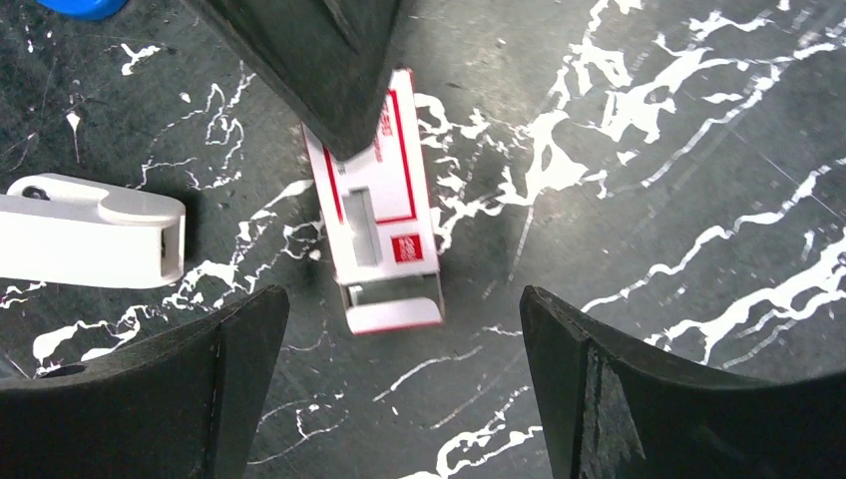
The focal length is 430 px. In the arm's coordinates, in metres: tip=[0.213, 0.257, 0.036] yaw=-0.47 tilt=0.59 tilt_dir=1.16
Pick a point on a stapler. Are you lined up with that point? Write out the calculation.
Stapler: pixel (92, 234)
Going straight down, the gripper lands at: (403, 278)
Offset right in the picture ≈ -0.097 m
Offset up in the picture ≈ 0.024 m
Picture right, in the arm's axes = (cos(yaw), sin(yaw)) = (cos(-0.47), sin(-0.47)) = (0.892, -0.453)
Picture up, in the arm's axes = (-sin(yaw), cos(yaw)) = (0.453, 0.892)
Move = offset right × picture right + offset up × picture up = -0.097 × (0.892, -0.453) + 0.024 × (0.453, 0.892) = (-0.076, 0.065) m
Goal = tip + move = (0.213, 0.257) + (-0.076, 0.065) = (0.137, 0.322) m
Length of the move = √((-0.076)² + 0.065²) = 0.100 m
Lined up (within 0.02 m)? 0.100 ≥ 0.02, so no
